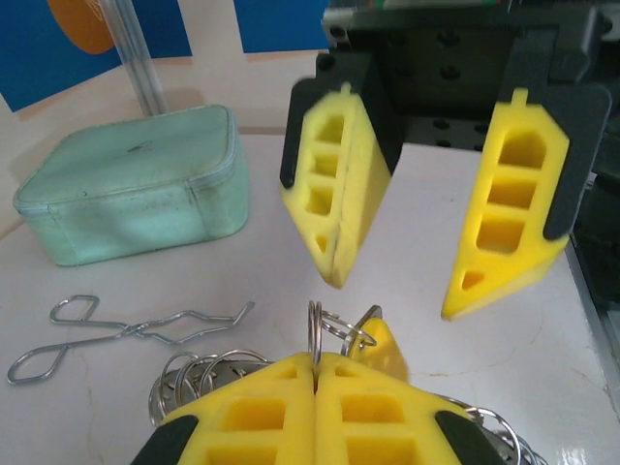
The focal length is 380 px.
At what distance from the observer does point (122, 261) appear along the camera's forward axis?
0.46 meters

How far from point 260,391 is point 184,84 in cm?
82.8

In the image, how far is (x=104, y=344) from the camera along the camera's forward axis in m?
0.36

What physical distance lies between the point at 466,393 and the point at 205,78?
0.72 meters

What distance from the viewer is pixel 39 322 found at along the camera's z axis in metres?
0.39

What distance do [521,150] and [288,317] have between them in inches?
11.32

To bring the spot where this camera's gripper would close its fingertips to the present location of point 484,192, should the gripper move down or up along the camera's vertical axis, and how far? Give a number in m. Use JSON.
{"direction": "up", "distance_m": 0.046}

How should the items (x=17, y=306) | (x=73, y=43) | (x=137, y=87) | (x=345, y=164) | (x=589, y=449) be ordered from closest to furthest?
(x=345, y=164)
(x=589, y=449)
(x=17, y=306)
(x=73, y=43)
(x=137, y=87)

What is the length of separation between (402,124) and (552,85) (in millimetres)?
68

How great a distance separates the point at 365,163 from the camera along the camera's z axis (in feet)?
0.45

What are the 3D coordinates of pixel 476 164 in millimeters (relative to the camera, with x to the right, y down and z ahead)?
(236, -96, 540)

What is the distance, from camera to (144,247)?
0.46m

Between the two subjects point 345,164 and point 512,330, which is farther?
point 512,330

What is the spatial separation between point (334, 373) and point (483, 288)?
52mm

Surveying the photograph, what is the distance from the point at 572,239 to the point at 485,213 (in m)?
0.37

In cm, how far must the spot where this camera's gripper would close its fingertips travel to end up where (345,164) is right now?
6.5

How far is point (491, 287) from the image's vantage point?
10.4 cm

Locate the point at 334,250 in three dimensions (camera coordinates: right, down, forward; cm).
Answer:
(0.8, 0.6, 12.6)

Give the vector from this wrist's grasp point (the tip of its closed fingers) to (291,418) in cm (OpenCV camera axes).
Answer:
(-0.5, -0.3, -2.9)

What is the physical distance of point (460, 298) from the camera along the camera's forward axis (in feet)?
0.35

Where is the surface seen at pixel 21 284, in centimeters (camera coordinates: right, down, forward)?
(-34.1, 6.2, 44.5)

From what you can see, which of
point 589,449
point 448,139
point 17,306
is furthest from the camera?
point 17,306

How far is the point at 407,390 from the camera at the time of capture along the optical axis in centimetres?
7.1

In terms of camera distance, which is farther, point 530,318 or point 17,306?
point 17,306

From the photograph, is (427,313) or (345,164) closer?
(345,164)

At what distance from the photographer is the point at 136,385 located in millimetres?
322

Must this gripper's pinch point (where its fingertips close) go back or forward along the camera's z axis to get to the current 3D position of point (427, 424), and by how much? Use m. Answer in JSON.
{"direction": "back", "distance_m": 0.033}
